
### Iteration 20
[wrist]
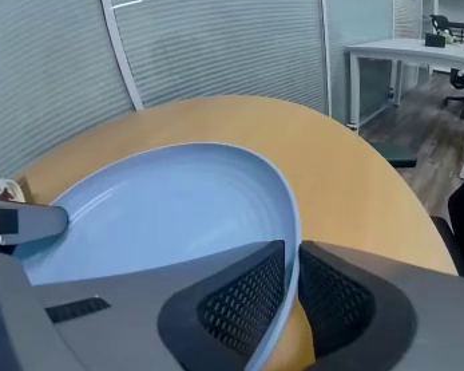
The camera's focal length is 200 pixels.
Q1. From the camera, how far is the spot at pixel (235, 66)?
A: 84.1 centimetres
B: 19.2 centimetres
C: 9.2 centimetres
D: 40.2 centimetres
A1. A

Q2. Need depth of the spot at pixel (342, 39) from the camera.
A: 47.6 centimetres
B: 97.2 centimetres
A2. B


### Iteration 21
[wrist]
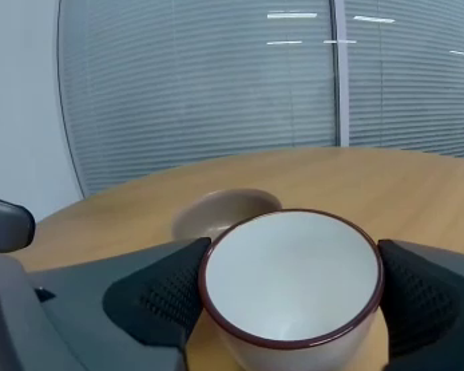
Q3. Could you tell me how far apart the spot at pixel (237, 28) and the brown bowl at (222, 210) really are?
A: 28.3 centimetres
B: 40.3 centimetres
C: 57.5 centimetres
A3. C

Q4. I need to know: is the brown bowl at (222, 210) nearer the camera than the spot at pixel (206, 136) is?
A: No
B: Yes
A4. B

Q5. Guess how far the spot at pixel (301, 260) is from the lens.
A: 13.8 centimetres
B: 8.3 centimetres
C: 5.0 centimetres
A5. B

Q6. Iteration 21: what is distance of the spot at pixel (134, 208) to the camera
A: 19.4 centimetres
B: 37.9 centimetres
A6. B

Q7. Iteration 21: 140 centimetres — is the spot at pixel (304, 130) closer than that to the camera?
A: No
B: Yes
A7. B

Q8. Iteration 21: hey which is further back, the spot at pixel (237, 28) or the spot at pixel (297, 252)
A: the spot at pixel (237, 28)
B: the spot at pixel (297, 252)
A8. A

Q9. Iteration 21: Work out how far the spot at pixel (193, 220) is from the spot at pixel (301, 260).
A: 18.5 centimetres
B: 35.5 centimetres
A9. A

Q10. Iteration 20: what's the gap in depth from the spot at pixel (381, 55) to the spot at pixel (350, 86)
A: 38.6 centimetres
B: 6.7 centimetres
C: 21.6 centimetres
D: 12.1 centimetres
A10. A

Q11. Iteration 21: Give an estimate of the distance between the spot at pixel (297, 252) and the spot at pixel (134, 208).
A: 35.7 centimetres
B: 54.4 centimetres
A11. A

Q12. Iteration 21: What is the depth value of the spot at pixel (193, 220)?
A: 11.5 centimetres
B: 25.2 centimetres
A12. B

